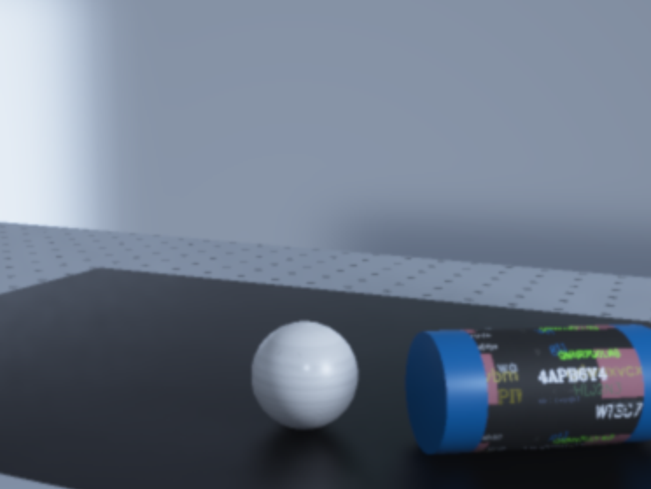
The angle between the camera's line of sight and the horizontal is 8°.
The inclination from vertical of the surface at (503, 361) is 44°.
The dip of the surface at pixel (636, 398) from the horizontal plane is 85°.
